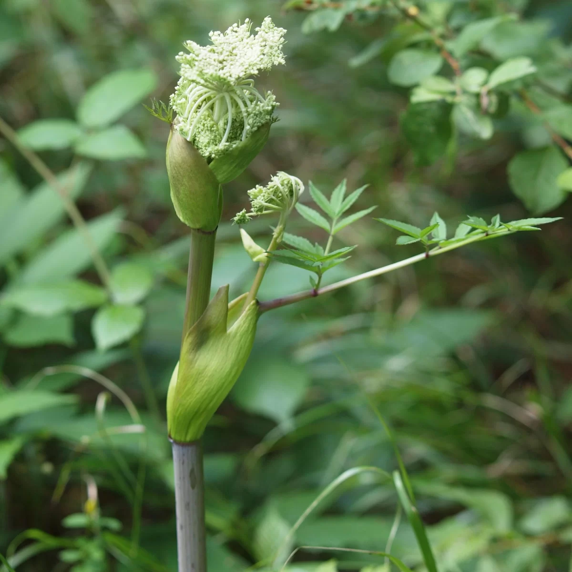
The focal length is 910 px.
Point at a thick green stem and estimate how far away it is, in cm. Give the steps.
Location: (198, 276)
Edge pixels: (183, 338), (204, 232)
Apparent size = √((204 - 183)² + (338 - 232)²) = 108 px
True size ≈ 5.5 cm
Depth = focal length · true size / apparent size = 910 · 5.5 / 108 = 46.3 cm
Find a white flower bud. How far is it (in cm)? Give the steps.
Location: (225, 87)
Edge pixels: (195, 147), (269, 16)
Apparent size = √((269 - 195)² + (147 - 16)²) = 150 px
True size ≈ 7.3 cm
Depth = focal length · true size / apparent size = 910 · 7.3 / 150 = 44.3 cm
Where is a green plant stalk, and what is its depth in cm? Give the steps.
Location: (377, 272)
Edge pixels: (258, 309), (515, 231)
Apparent size = √((515 - 258)² + (309 - 231)²) = 269 px
True size ≈ 14.2 cm
Depth = focal length · true size / apparent size = 910 · 14.2 / 269 = 48.0 cm
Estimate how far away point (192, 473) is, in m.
0.482
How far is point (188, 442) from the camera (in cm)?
47.9
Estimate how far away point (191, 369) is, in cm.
46.3
